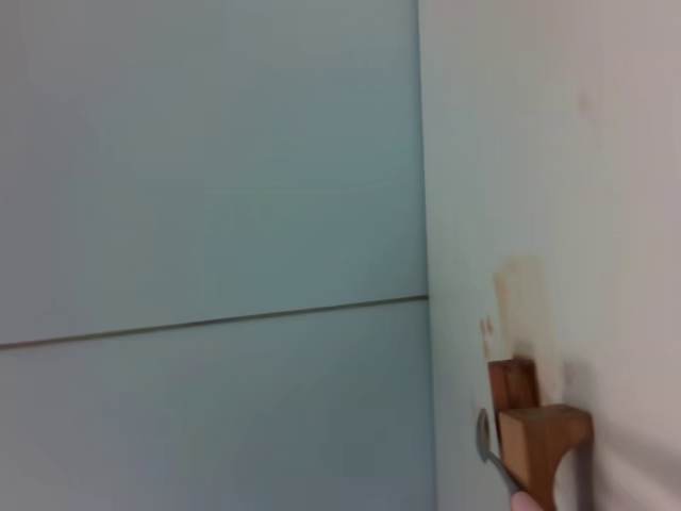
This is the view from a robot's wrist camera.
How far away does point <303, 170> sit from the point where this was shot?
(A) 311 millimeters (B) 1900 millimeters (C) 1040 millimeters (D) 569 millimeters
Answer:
D
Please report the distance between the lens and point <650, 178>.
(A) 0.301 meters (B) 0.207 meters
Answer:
B
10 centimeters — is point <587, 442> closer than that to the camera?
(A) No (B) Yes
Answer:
A
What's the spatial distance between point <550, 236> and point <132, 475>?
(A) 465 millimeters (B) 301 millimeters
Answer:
A
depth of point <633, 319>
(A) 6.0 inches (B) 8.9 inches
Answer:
B
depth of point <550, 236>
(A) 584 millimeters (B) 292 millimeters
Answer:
B
